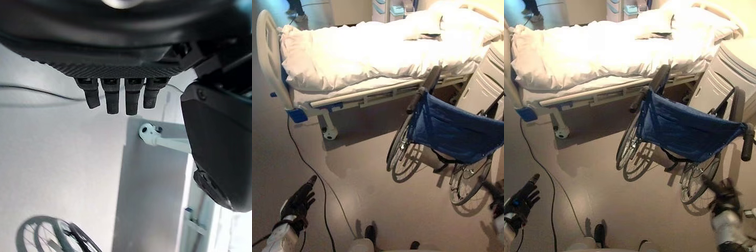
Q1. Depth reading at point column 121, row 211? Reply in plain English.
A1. From the viewpoint of this photo, point column 121, row 211 is 805 mm away.

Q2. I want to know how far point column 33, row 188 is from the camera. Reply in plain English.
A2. In this image, the depth of point column 33, row 188 is roughly 530 mm.

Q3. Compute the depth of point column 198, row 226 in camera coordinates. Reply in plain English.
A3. Point column 198, row 226 has a depth from the camera of 643 mm.

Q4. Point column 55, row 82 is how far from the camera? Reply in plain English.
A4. From the lens, point column 55, row 82 is about 549 mm away.

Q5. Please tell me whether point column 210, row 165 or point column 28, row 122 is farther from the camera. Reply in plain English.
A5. From the camera's viewpoint, the farther of point column 210, row 165 and point column 28, row 122 is point column 28, row 122.

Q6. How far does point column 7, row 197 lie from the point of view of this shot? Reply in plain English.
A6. From where the picture was taken, point column 7, row 197 is about 484 mm away.

